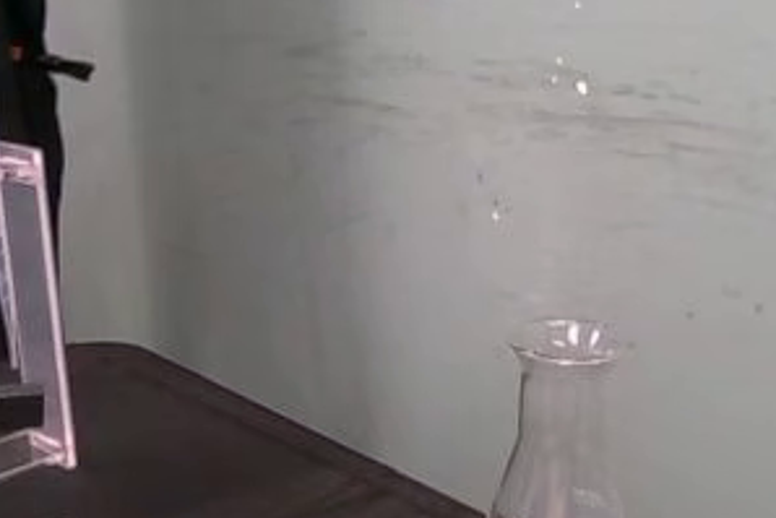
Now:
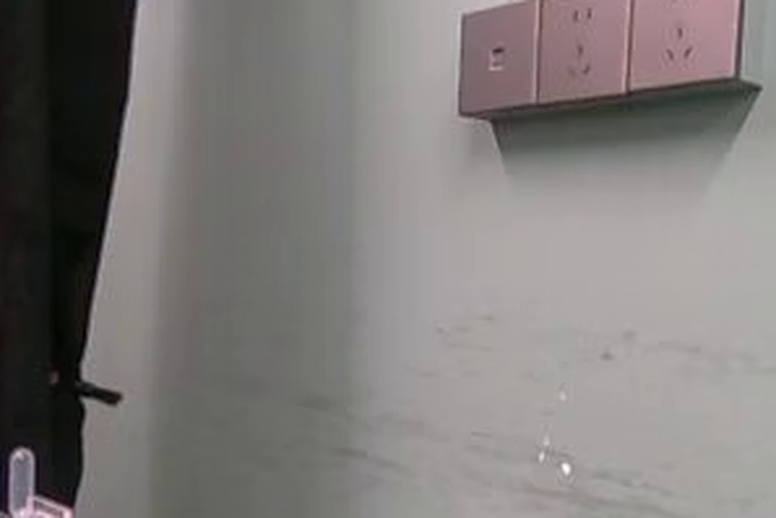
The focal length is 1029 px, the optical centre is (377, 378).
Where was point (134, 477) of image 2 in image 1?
[119, 159]
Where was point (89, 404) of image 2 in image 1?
[59, 80]
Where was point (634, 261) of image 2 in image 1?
out of view
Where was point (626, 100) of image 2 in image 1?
out of view
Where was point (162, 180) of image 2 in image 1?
out of view
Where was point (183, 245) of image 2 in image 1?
out of view
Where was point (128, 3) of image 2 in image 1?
out of view
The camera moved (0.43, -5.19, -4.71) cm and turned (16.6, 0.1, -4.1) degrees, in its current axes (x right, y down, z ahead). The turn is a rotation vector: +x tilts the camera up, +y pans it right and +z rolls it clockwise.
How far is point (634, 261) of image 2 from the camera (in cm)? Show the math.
Match in image 1: out of view, so can't triangulate
Depth by eye ≈ 77.6 cm
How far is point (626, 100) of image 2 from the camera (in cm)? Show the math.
Match in image 1: out of view, so can't triangulate
Depth by eye ≈ 75.8 cm
